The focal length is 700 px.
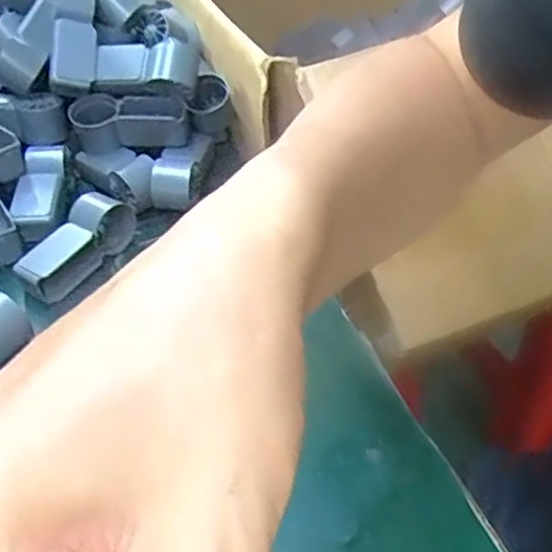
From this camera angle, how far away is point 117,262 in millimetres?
534

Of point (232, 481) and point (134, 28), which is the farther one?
point (134, 28)

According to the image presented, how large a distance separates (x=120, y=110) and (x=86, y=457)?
1.550 ft

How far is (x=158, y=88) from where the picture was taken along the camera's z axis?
55.3 centimetres

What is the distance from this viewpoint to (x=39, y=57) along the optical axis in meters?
0.598

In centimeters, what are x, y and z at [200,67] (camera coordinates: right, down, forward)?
(-6.1, -17.0, 57.2)

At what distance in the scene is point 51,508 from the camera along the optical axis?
13.0 centimetres

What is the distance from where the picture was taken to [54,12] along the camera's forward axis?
1.908 feet

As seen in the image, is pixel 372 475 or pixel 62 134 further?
pixel 62 134

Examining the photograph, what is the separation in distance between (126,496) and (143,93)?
1.572 ft

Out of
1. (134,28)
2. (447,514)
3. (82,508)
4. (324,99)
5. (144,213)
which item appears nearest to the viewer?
(82,508)

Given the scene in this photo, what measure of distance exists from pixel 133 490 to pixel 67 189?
48.5 cm

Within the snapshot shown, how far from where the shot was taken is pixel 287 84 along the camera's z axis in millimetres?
528

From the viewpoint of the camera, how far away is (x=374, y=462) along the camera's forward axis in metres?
0.378

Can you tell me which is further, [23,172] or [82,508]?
[23,172]

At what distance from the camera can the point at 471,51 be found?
0.305 m

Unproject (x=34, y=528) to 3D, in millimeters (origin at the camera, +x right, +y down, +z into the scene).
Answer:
(-46, 48, 130)

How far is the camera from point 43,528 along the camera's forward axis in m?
0.131

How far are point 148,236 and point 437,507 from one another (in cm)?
30.9

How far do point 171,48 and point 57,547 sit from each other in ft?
1.568

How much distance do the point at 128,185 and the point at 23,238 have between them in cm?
9.1

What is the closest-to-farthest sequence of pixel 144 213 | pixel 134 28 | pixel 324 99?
pixel 324 99 → pixel 144 213 → pixel 134 28

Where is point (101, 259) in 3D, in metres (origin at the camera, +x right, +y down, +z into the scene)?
(-0.128, -0.012, 0.510)
